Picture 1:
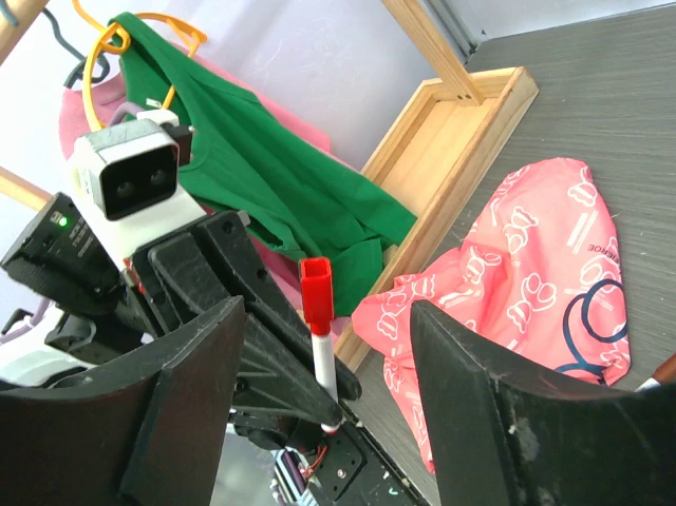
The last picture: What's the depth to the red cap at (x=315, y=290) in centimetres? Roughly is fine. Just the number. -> 16
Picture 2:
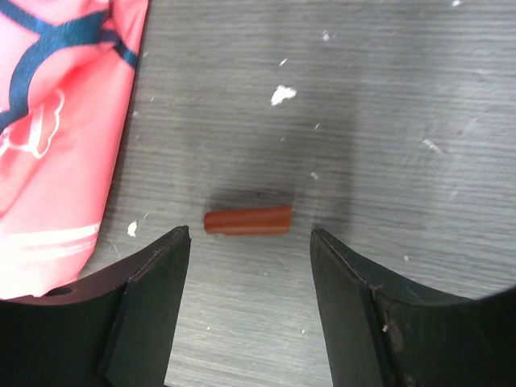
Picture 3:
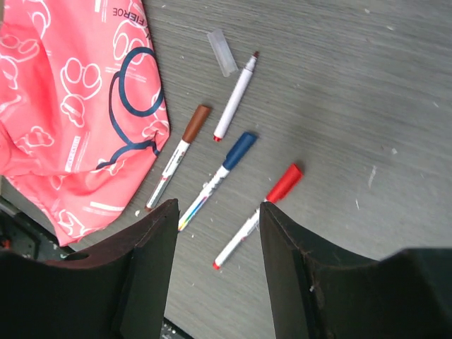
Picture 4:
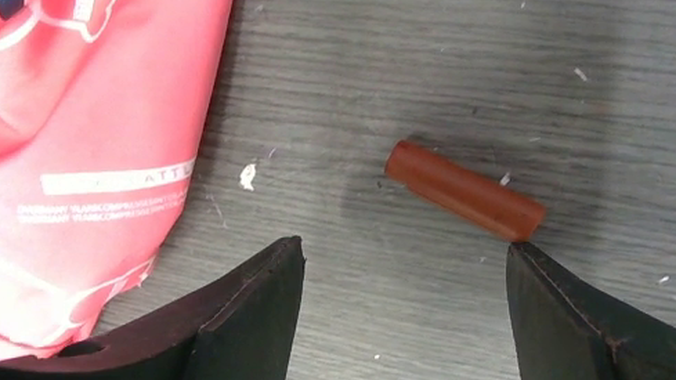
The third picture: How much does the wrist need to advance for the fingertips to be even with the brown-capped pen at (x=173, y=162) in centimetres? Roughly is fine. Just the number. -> 11
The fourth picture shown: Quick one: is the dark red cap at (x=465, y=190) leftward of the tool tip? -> No
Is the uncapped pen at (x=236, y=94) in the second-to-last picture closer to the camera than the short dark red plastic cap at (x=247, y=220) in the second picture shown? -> No
